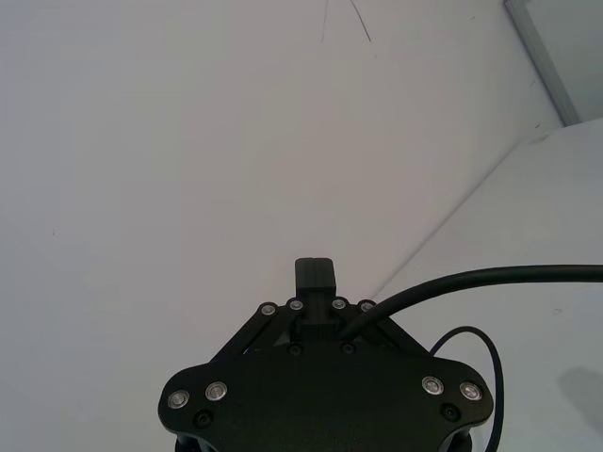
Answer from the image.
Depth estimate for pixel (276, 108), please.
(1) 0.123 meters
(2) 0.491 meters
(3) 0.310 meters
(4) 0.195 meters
2
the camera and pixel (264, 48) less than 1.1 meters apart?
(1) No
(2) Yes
2
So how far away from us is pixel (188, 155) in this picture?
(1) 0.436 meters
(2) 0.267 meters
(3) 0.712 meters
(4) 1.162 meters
1
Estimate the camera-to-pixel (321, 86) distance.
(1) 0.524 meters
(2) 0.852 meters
1
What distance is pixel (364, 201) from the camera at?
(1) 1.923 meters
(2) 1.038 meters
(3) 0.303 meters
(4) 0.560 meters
4
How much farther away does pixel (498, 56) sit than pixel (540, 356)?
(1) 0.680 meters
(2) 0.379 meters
2
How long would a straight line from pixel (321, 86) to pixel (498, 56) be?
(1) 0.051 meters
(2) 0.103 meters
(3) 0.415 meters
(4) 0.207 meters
3
